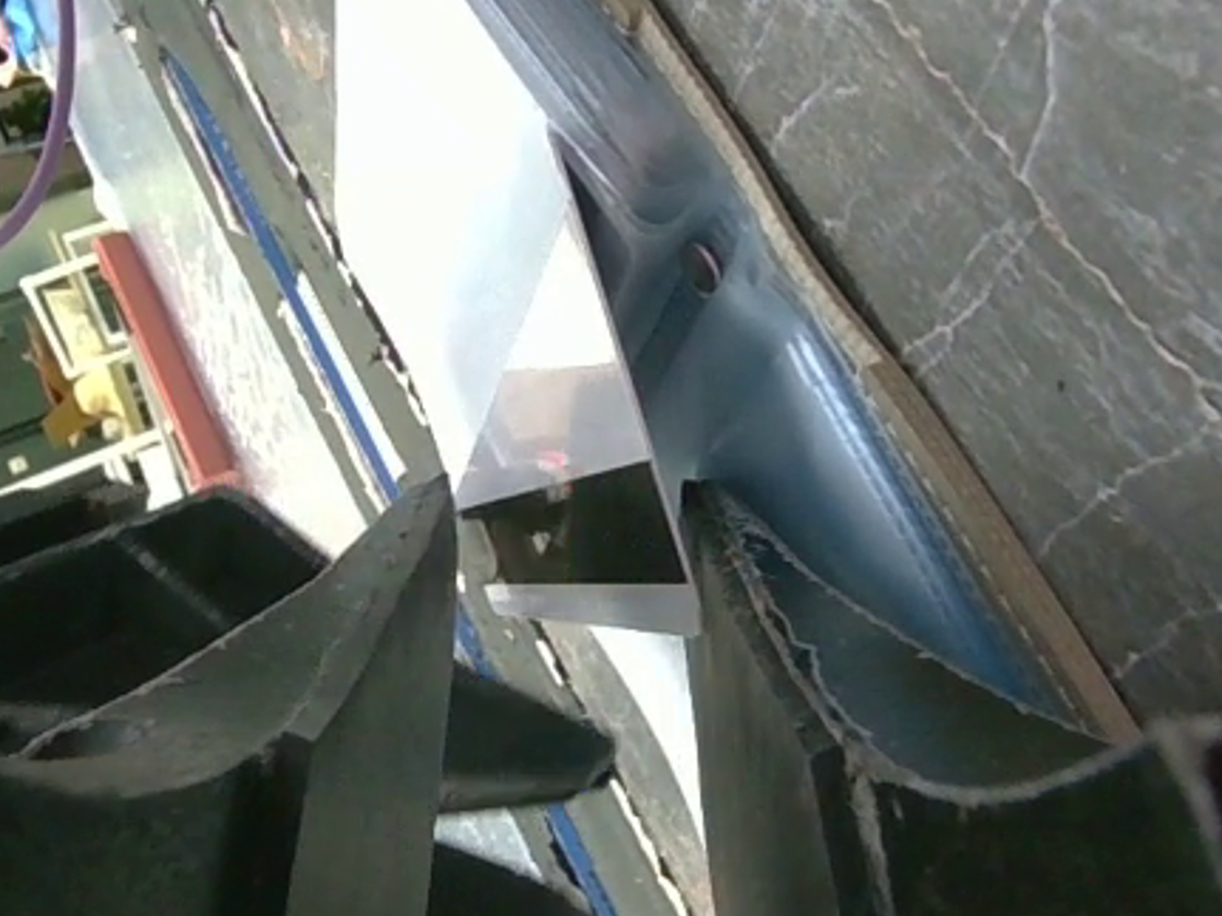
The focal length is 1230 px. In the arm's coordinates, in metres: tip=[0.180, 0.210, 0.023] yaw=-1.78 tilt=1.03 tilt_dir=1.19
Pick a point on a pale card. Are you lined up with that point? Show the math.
Pale card: at (523, 336)
Going straight down, the gripper lands at: (598, 491)
Offset right in the picture ≈ -0.016 m
Offset up in the picture ≈ 0.014 m
Picture right, in the arm's axes = (cos(yaw), sin(yaw)) = (cos(-1.78), sin(-1.78)) = (-0.208, -0.978)
Picture up, in the arm's axes = (-sin(yaw), cos(yaw)) = (0.978, -0.208)
Move = offset right * picture right + offset up * picture up = -0.016 * (-0.208, -0.978) + 0.014 * (0.978, -0.208) = (0.017, 0.013) m
Target = tip + move = (0.180, 0.210) + (0.017, 0.013) = (0.197, 0.223) m
Length of the move = sqrt(0.017^2 + 0.013^2) = 0.021 m
Lined up (within 0.02 m)? 0.021 >= 0.02, so no
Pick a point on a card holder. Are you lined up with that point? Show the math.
Card holder: at (775, 406)
Going straight down, the gripper lands at: (598, 491)
Offset right in the picture ≈ 0.018 m
Offset up in the picture ≈ 0.024 m
Picture right, in the arm's axes = (cos(yaw), sin(yaw)) = (cos(-1.78), sin(-1.78)) = (-0.208, -0.978)
Picture up, in the arm's axes = (-sin(yaw), cos(yaw)) = (0.978, -0.208)
Move = offset right * picture right + offset up * picture up = 0.018 * (-0.208, -0.978) + 0.024 * (0.978, -0.208) = (0.020, -0.023) m
Target = tip + move = (0.180, 0.210) + (0.020, -0.023) = (0.200, 0.187) m
Length of the move = sqrt(0.020^2 + (-0.023)^2) = 0.030 m
Lined up (within 0.02 m)? 0.030 >= 0.02, so no
